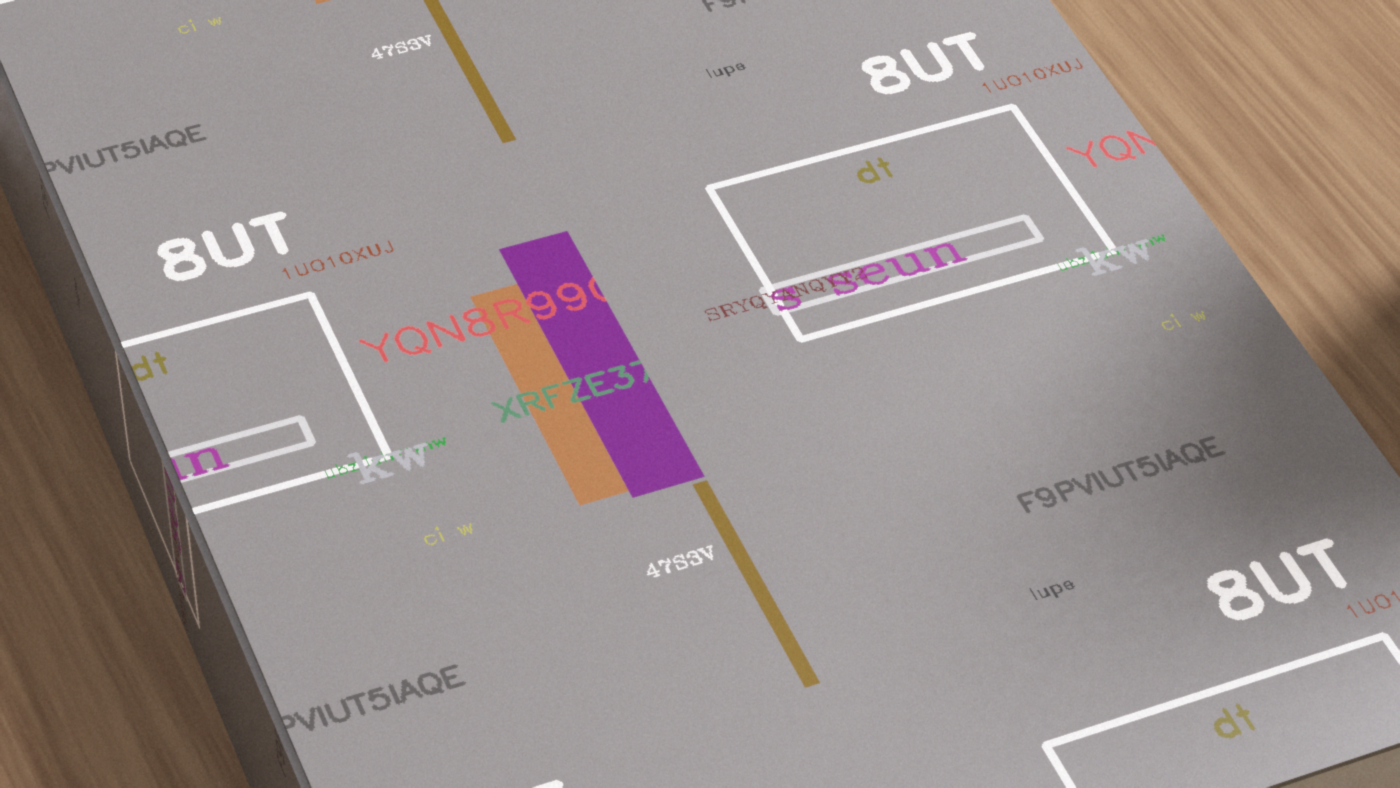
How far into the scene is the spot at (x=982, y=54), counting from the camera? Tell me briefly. Around 53.3 centimetres.
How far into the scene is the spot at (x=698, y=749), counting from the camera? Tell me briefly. Depth: 44.3 centimetres.
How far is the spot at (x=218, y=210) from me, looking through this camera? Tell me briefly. Depth: 50.6 centimetres.
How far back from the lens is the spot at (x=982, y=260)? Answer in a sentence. The camera is 50.3 centimetres from the spot at (x=982, y=260).
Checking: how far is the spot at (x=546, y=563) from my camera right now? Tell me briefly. Somewhere near 46.3 centimetres.
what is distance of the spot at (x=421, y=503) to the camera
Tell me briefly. Maybe 46.9 centimetres.
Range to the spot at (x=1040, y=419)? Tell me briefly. 48.2 centimetres.
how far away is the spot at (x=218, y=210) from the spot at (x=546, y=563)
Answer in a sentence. The distance is about 8.0 centimetres.
